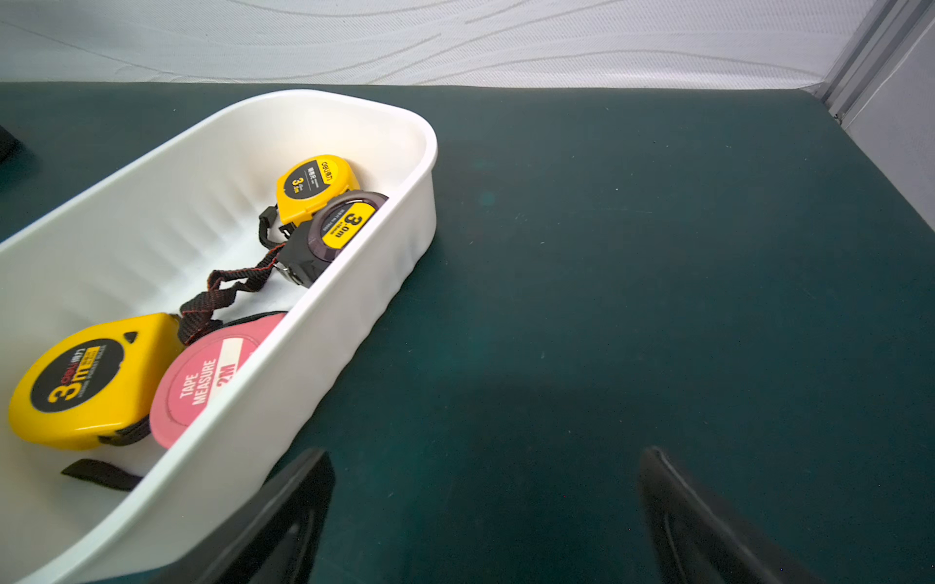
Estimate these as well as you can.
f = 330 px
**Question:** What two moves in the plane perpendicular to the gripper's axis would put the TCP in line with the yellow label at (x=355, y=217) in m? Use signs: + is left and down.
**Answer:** (+0.076, -0.032)

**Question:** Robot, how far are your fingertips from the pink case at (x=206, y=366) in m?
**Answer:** 0.149

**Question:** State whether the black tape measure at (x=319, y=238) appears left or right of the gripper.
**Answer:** left

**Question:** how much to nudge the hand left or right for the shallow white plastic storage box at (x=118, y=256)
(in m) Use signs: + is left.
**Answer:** +0.222

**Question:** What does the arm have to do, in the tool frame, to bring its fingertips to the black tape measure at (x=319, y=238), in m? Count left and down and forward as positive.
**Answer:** (+0.095, -0.024, +0.126)

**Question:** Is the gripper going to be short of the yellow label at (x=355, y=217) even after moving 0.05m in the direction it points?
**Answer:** Yes

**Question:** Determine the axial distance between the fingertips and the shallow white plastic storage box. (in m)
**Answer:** 0.124

